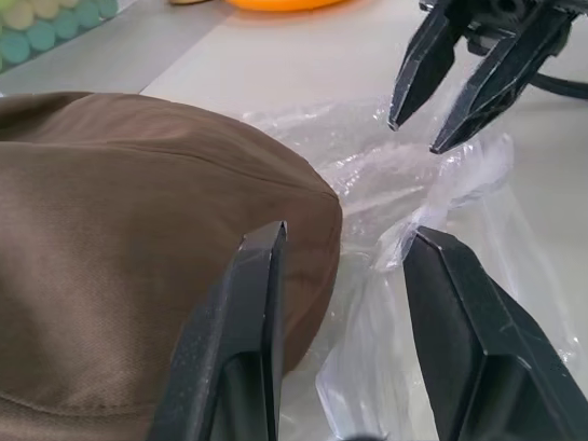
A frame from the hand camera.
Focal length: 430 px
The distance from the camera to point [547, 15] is sixteen centimetres.
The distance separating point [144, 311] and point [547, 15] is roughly eighteen centimetres.
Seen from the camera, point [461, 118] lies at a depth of sixteen centimetres.
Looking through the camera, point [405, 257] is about ten centimetres away.
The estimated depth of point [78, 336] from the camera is ten centimetres.
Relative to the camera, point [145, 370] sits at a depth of ten centimetres.
